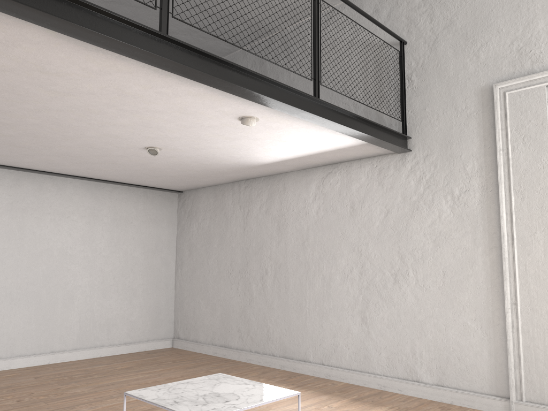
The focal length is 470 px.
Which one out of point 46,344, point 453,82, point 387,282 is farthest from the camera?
point 46,344

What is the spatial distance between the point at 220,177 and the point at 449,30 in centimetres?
331

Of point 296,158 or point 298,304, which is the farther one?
point 298,304

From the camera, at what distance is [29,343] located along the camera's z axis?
5.97m

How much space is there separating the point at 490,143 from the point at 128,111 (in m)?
3.21

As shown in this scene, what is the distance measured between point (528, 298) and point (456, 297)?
2.03 ft

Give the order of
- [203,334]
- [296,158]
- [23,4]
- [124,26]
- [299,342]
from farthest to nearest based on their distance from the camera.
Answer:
[203,334], [299,342], [296,158], [124,26], [23,4]

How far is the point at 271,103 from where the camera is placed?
11.5 ft

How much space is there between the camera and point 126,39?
8.69 ft

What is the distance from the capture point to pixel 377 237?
5.12 meters

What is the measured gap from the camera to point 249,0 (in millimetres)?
5716

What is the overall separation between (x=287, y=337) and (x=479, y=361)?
233 cm

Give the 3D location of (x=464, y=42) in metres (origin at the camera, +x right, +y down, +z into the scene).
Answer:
(1.87, -1.63, 4.64)

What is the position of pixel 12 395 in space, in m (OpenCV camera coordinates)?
(-2.52, 1.80, 4.58)

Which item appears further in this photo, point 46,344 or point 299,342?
point 46,344

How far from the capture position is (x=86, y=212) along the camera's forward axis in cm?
663

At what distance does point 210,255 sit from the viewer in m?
7.05

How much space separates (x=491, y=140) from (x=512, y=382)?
214 centimetres

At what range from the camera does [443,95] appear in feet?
15.6

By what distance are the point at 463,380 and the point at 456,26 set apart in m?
3.41

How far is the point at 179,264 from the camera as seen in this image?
756 cm

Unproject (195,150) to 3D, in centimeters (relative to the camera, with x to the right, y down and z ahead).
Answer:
(-83, -62, 500)

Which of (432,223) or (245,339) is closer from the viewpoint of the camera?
(432,223)
